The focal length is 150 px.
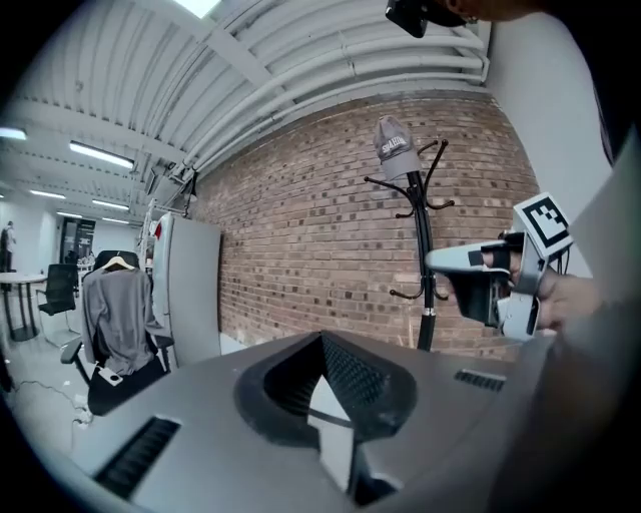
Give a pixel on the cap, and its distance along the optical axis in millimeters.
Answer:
(396, 150), 404 millimeters

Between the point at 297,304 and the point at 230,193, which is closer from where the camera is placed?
the point at 297,304

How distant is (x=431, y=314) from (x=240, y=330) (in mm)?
1511

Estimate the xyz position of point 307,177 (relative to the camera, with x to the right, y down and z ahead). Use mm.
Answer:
(-101, -608, 1089)

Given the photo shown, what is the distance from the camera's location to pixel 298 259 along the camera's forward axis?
3.492 ft

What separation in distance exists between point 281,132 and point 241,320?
191.7 cm

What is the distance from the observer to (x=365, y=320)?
0.839 metres

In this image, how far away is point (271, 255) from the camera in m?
1.172

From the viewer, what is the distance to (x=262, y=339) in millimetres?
1149

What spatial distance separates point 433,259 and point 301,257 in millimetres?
931

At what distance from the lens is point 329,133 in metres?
1.045

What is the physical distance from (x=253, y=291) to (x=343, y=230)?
0.903 metres

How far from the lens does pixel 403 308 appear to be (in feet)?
2.485

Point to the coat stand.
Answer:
(424,262)

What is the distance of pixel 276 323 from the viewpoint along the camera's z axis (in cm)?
110.0

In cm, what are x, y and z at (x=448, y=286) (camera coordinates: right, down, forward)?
(68.3, 16.0, 66.6)

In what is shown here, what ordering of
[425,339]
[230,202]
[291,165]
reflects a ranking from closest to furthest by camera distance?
[425,339] → [291,165] → [230,202]

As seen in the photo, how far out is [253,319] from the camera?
120.7 cm

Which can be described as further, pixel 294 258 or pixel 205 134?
pixel 205 134
